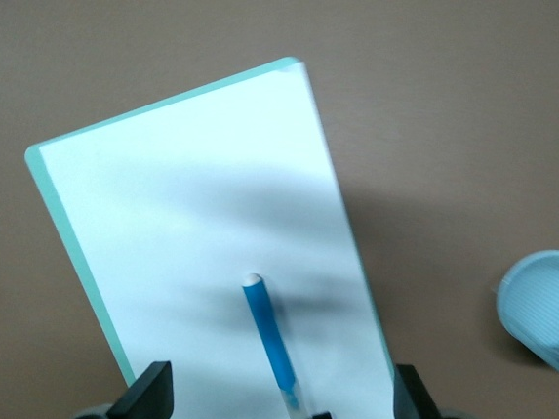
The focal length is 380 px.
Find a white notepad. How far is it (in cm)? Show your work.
Pixel: (190, 192)
Edge pixels: (95, 312), (352, 237)
Span in the image = sqrt((352 - 95)^2 + (312 - 237)^2) = 268 px
Physical span ≈ 22.1 cm
Depth = focal length * physical span / span in the image = 380 * 22.1 / 268 = 31.3 cm
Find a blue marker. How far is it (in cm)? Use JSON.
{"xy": [258, 298], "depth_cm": 29.5}
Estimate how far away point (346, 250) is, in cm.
30.0
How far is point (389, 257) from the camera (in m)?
0.303
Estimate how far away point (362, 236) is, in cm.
30.0
